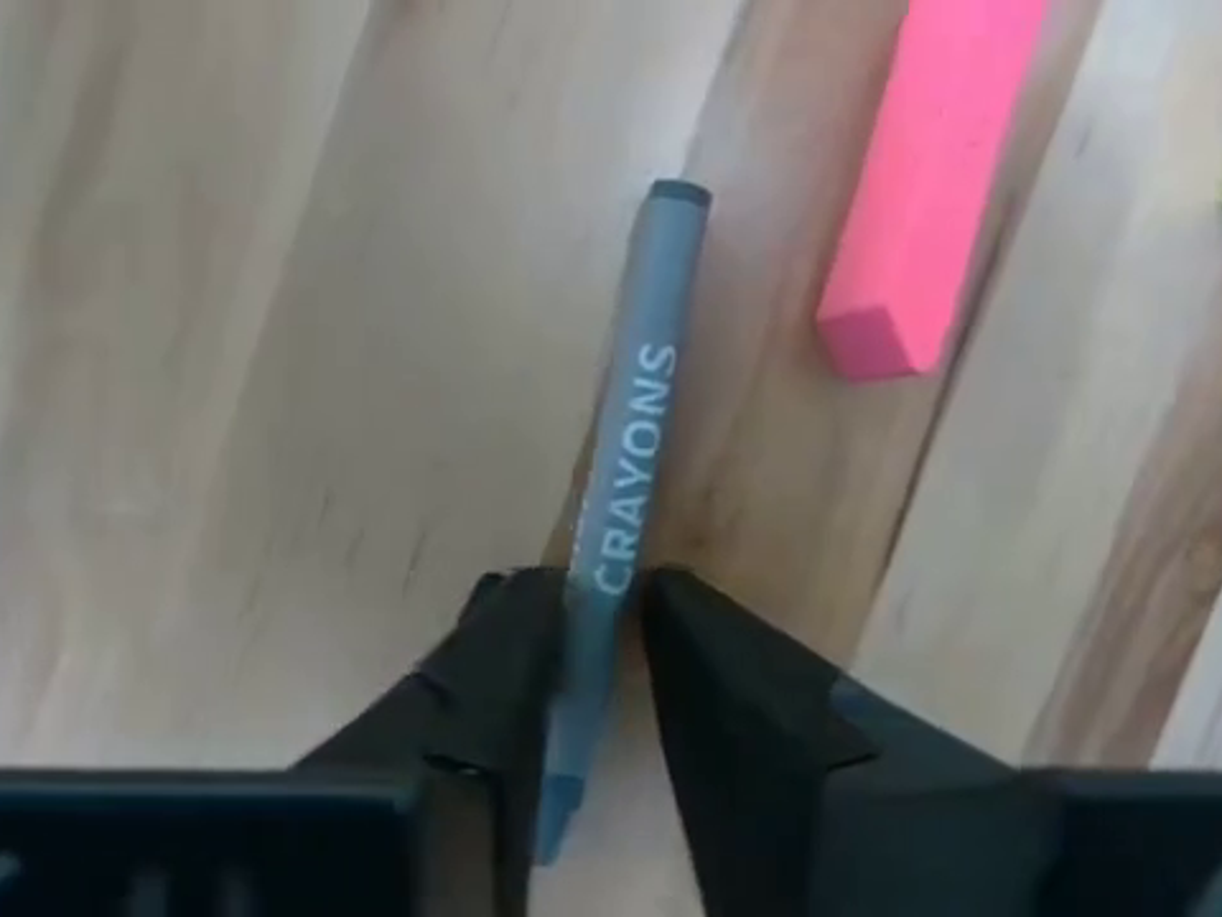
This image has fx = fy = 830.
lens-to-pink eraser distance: 3.3 inches
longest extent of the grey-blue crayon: 3.1 inches
